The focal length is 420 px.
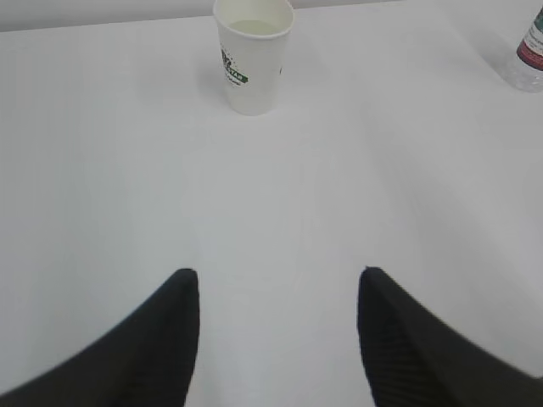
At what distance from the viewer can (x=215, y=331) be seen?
34.8cm

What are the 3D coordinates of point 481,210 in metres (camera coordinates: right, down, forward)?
(0.221, 0.022, 0.442)

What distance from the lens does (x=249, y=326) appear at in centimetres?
35.2

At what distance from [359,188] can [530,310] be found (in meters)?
0.19

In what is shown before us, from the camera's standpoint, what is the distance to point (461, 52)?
2.027ft

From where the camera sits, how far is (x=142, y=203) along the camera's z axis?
16.50 inches

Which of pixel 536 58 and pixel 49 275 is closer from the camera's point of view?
pixel 49 275

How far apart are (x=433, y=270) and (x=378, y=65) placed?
31.2 centimetres

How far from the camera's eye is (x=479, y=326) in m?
0.36

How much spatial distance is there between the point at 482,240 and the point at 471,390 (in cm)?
39.4

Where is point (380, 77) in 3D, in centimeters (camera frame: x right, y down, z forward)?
(14.8, -15.2, 56.8)

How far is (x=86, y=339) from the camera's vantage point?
13.29 inches

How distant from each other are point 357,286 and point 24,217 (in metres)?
0.32

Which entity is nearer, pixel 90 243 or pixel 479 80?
pixel 90 243

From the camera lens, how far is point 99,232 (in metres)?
0.40

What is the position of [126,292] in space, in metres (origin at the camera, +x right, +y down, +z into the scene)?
(-0.125, 0.089, 0.363)

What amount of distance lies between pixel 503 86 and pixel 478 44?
0.10 m

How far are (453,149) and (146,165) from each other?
35.2 centimetres

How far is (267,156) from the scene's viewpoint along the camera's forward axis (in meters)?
0.47

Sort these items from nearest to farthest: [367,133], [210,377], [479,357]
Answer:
[479,357], [210,377], [367,133]

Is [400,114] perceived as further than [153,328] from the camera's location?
Yes

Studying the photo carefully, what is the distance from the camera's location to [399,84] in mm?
562

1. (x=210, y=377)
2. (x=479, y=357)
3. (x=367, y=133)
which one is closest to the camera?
(x=479, y=357)
